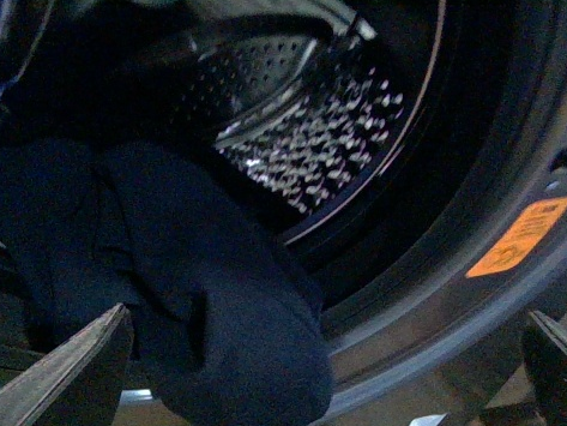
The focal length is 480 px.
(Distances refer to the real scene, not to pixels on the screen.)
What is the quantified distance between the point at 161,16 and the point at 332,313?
0.44 meters

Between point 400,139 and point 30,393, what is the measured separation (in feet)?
1.12

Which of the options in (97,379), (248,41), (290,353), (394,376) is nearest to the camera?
(97,379)

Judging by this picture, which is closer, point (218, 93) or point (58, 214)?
point (58, 214)

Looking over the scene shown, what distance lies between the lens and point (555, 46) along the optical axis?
0.22 metres

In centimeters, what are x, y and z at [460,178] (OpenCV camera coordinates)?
(10.9, -2.1, 29.5)

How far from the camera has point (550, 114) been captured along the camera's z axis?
24.3cm

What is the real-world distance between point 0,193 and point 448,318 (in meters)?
0.34

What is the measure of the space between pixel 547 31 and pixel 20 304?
33.8 cm

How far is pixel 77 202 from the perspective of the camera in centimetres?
33.1

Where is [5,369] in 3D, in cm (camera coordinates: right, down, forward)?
(-17.3, 9.7, 28.9)

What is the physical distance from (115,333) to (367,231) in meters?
0.33

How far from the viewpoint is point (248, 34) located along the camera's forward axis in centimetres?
65.0

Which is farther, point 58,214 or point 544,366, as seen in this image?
point 58,214

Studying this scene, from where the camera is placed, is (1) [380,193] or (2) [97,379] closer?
(2) [97,379]

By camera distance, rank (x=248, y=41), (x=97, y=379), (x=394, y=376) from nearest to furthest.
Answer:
(x=97, y=379) < (x=394, y=376) < (x=248, y=41)

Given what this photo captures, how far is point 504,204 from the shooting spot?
28.1 cm

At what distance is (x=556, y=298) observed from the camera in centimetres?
34.9

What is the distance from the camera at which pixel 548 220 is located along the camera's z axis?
0.29 meters

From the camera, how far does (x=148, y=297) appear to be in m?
0.29

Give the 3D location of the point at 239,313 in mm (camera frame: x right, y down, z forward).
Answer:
(-25, 58, 272)

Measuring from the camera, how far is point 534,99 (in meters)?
0.24

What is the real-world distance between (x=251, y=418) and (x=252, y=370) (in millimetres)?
33
